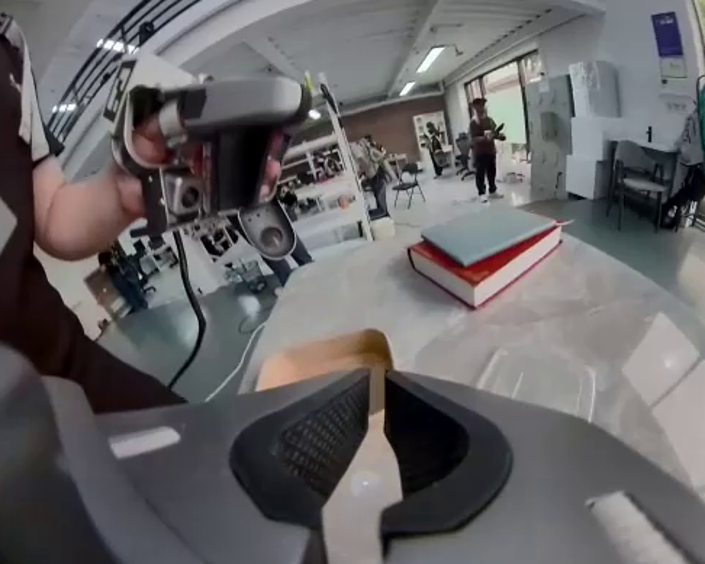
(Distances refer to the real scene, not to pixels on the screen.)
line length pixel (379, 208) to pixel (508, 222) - 237 cm
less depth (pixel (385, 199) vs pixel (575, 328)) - pixel (575, 328)
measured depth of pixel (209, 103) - 11 cm
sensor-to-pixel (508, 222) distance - 33 cm
